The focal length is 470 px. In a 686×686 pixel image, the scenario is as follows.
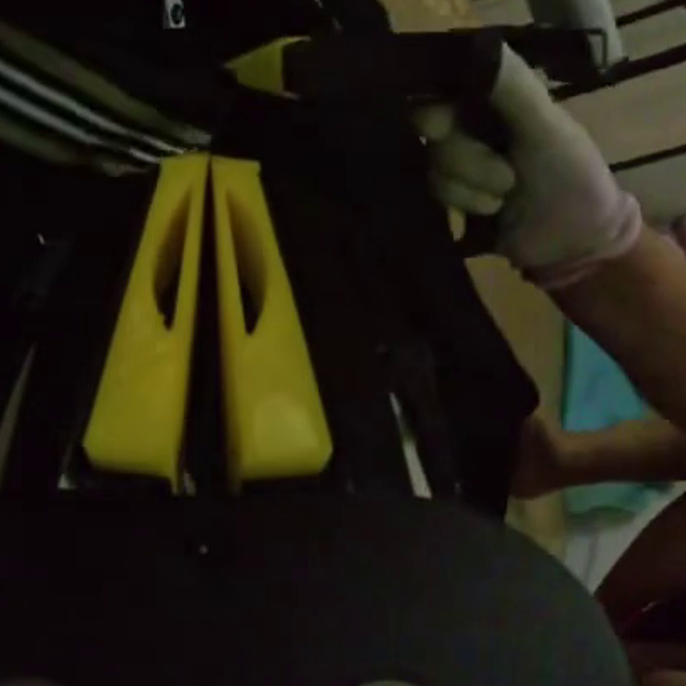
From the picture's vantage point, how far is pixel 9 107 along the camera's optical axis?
102 mm

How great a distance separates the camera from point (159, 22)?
17.1 cm

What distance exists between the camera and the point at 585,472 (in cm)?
67.0

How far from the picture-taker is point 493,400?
0.539m

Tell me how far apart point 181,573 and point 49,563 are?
1.6cm

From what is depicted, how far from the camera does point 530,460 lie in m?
0.706

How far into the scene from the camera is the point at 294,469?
0.230ft

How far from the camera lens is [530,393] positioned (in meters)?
0.616

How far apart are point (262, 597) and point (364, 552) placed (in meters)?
0.013

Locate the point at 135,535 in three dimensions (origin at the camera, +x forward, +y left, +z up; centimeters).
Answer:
(5.3, 2.3, -2.5)

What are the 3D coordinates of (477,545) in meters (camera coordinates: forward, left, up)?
(0.064, -0.019, -0.028)

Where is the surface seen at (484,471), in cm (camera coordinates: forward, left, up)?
(52.7, -15.7, -14.4)

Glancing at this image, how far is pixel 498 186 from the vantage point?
217 millimetres

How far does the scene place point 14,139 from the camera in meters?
0.113
